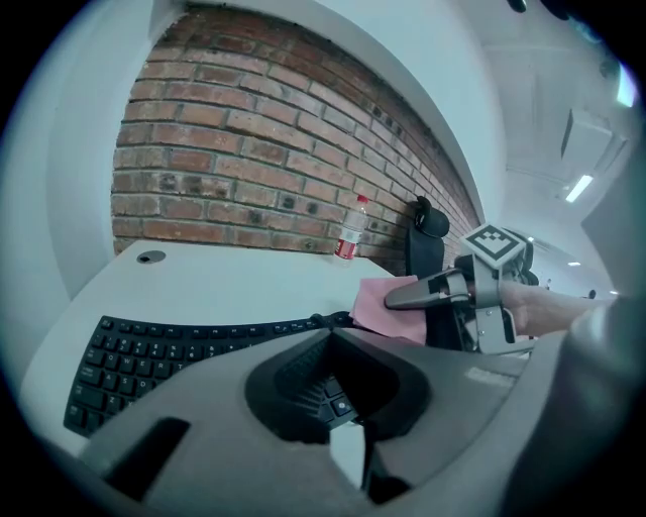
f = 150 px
> For this image, determine the depth of the point at column 299, row 169. Reply in plain English.
About 15 inches.
> please estimate depth for the point at column 226, row 288
Reply in plain English.
It's roughly 9 inches from the lens.
> From this vantage point, how far off is the point at column 399, row 349? Reply in plain English.
I'd estimate 3 inches.
> Depth of the point at column 238, row 272 from the viewer? Reply in plain English.
11 inches or so.
> So how far away from us is the point at column 358, row 170 in this picture? Reply in plain English.
I'd say 19 inches.
> Distance from the point at column 226, row 288 to the point at column 399, row 349? Reply in plain English.
Around 11 inches, point to point.
> Taking depth into account, what's the distance between the point at column 238, row 272 and the point at column 299, row 169? Reply in plain English.
About 12 inches, straight-line.
